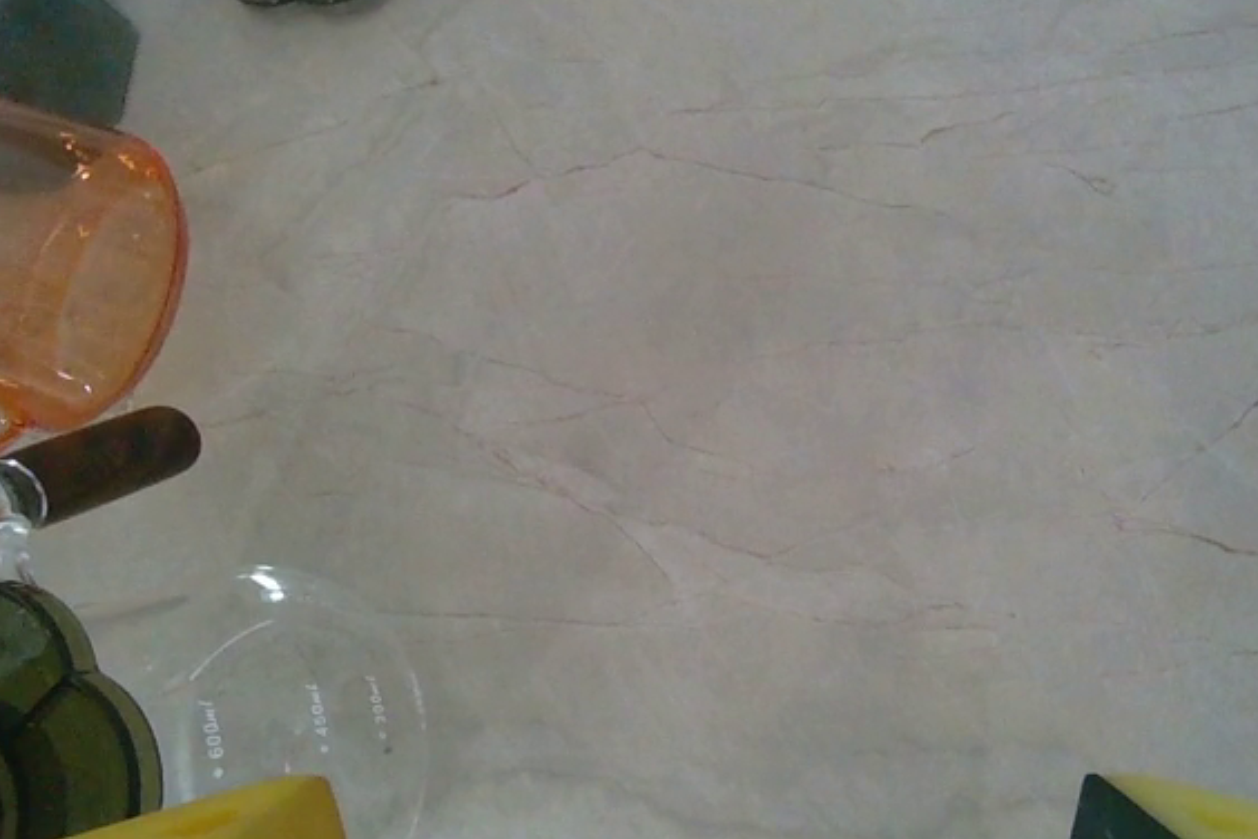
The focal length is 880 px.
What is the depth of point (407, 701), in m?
0.28
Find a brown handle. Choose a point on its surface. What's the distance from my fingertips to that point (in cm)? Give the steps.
Where the fingertips would meet: pixel (708, 820), depth ≈ 9.3 cm
Brown handle: pixel (92, 465), depth ≈ 23.0 cm
Forward = object depth - fingertip depth = 23.0 - 9.3 = 13.7 cm
Right of the fingertips ≈ -16.1 cm
Down from the fingertips ≈ -4.2 cm
Straight-line distance = √(forward² + right² + down²) = √(13.7² + (-16.1)² + (-4.2)²) = 21.6 cm
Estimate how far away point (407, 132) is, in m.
0.31
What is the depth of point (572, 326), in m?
0.28
